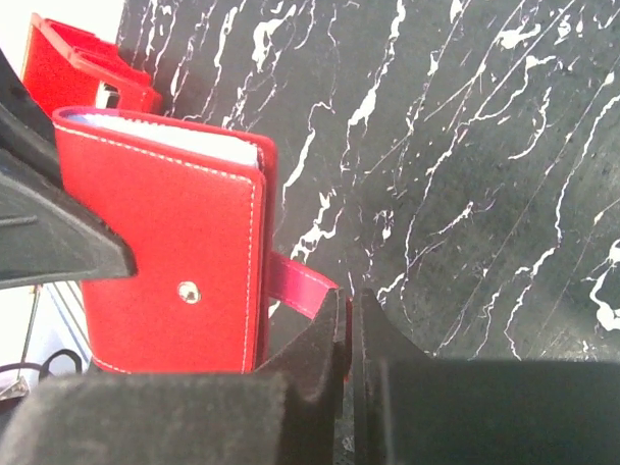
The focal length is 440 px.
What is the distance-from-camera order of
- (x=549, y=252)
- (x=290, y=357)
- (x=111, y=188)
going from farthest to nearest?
(x=549, y=252) → (x=111, y=188) → (x=290, y=357)

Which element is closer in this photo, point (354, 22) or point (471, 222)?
point (471, 222)

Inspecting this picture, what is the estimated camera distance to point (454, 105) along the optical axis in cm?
24.9

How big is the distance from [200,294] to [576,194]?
0.586 ft

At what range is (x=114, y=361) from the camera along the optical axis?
0.190 meters

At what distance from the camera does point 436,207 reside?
256 millimetres

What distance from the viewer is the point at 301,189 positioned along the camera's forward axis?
1.092 feet

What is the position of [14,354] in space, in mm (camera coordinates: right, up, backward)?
(-476, -199, -765)

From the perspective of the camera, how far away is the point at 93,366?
0.585 metres

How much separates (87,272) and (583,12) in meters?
0.247

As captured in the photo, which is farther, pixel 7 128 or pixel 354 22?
pixel 354 22

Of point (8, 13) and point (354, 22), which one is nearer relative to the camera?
point (354, 22)

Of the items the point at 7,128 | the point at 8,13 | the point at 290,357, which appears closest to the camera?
the point at 290,357

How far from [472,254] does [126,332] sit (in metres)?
0.175

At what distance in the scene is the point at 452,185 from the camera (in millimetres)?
249

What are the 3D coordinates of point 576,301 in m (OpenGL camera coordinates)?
(0.131, -0.034, -0.203)

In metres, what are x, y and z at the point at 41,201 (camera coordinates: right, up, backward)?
(-0.089, 0.010, -0.157)

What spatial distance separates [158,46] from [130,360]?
1.270ft

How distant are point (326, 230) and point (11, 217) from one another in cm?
19.1

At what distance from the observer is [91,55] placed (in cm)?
44.2

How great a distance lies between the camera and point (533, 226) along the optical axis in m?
0.217

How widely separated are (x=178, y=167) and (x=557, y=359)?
19.6 centimetres

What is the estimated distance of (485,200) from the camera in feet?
0.770
